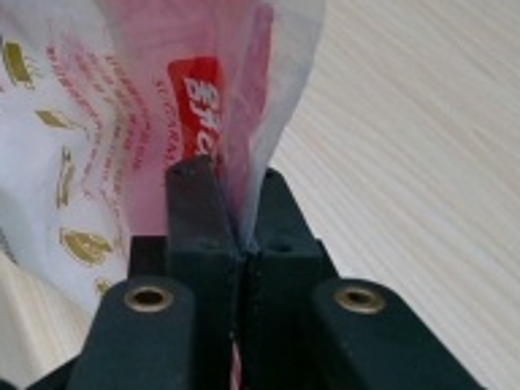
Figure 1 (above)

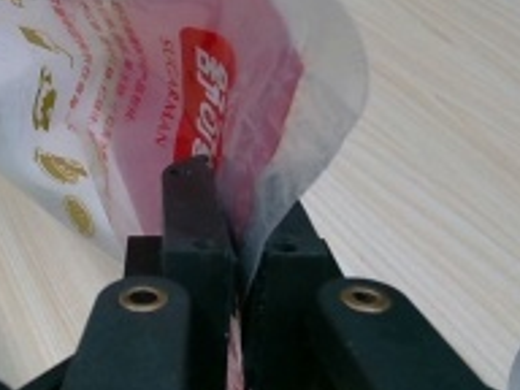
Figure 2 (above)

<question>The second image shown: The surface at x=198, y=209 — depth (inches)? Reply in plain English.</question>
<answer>The surface at x=198, y=209 lies at roughly 3.6 inches from the camera.</answer>
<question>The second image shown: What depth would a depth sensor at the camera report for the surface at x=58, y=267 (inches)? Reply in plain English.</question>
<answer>Along the camera's viewing axis, the surface at x=58, y=267 is 11.7 inches out.</answer>
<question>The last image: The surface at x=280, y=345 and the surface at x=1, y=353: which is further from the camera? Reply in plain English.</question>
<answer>Between the surface at x=1, y=353 and the surface at x=280, y=345, the one that lies farther from the camera is the surface at x=1, y=353.</answer>
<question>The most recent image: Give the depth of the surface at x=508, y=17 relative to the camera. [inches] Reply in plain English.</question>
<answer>In camera coordinates, the surface at x=508, y=17 has a depth of 18.9 inches.</answer>
